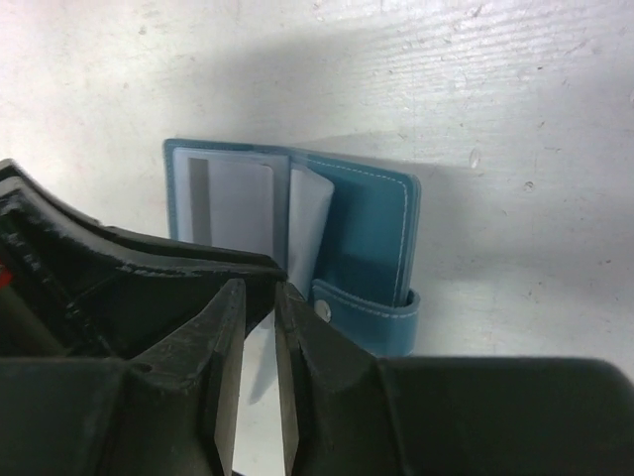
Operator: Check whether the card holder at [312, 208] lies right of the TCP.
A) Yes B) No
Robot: A)
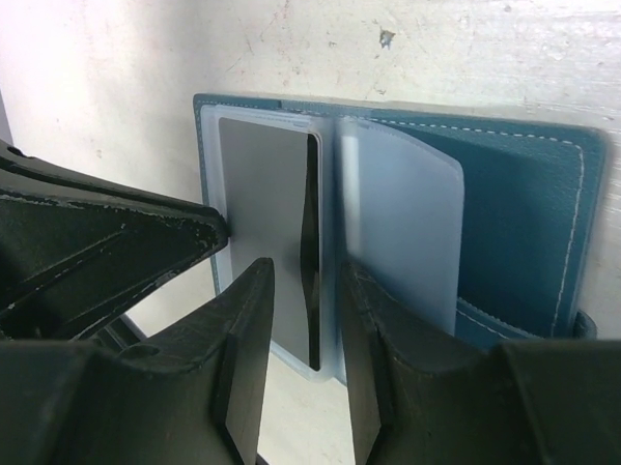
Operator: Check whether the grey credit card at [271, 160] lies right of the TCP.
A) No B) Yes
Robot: A)
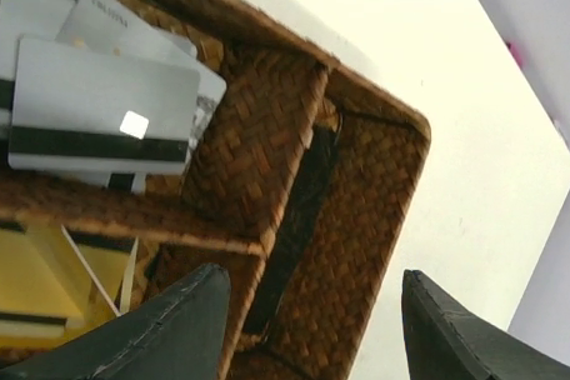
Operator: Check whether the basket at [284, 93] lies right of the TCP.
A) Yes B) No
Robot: B)
